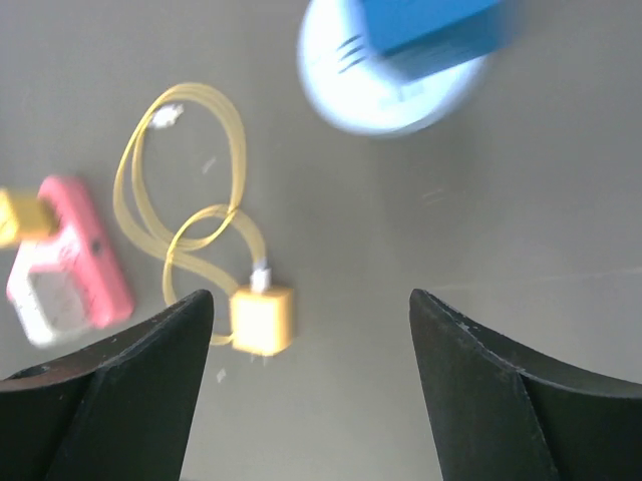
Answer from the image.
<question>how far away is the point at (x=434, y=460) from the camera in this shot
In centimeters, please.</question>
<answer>27.3</answer>
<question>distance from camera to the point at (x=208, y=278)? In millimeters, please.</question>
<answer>343</answer>
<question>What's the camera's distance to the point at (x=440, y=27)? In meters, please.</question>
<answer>0.151</answer>
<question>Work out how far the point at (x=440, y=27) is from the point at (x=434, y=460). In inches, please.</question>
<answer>10.6</answer>
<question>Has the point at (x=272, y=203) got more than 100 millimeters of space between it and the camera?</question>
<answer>yes</answer>
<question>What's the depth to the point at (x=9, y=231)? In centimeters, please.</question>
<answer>33.4</answer>
